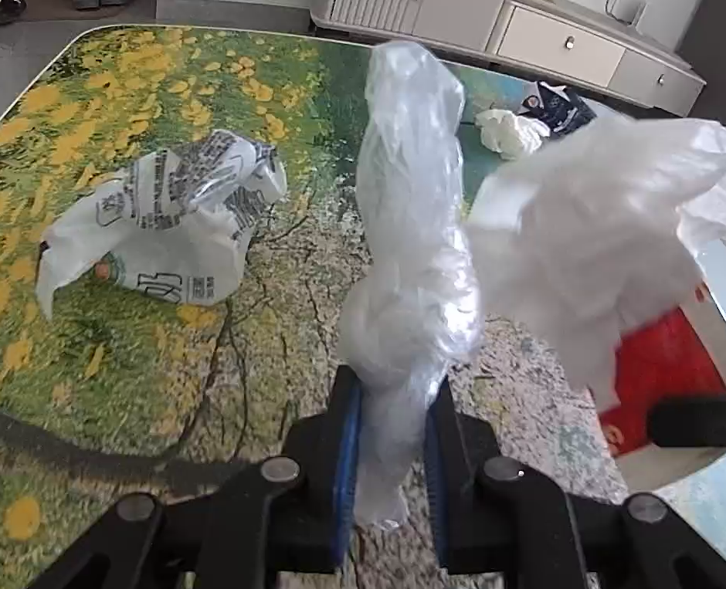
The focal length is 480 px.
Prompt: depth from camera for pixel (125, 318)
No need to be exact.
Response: 172 mm or so.

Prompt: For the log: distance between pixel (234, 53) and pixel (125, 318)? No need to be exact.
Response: Roughly 266 mm in a straight line.

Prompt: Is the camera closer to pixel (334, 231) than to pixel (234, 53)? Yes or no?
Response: yes

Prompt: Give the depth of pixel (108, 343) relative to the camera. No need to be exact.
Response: Pixel (108, 343) sits about 163 mm away.

